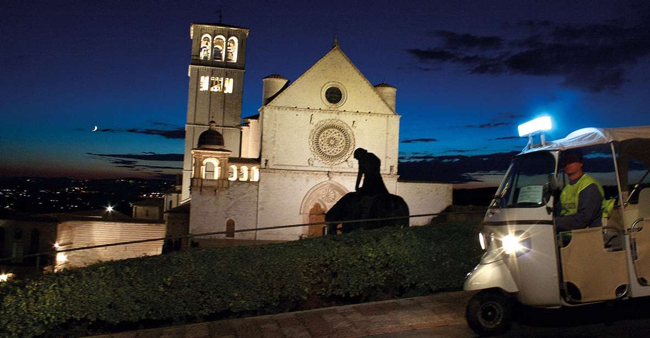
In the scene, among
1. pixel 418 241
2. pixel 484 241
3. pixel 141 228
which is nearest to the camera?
pixel 484 241

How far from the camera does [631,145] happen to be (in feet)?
24.1

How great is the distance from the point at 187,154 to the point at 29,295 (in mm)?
32919

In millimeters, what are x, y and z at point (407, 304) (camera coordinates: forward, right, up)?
(7340, 1125, -1844)

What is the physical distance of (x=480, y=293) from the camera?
6023mm

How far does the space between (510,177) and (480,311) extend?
5.35 feet

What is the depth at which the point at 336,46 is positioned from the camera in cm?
3266

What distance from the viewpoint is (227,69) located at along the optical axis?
40688 millimetres

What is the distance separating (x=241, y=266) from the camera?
746 centimetres

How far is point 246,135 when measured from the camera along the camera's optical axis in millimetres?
39812

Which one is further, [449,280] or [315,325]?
[449,280]

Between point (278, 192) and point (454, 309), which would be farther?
point (278, 192)

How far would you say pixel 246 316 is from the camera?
7562 mm

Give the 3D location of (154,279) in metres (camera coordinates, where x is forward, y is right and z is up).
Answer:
(7.16, -2.26, -1.47)

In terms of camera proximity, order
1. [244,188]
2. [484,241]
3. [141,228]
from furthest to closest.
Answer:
[141,228] → [244,188] → [484,241]

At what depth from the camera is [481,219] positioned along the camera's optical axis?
9516mm

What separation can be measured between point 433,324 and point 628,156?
3.63m

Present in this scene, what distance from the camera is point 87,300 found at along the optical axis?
6.91 m

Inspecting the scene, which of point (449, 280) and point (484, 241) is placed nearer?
point (484, 241)

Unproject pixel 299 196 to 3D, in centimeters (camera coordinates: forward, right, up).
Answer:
(3145, -147, -158)

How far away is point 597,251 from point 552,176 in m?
1.06

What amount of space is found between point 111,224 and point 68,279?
31.5 metres

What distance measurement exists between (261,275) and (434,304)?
94.3 inches
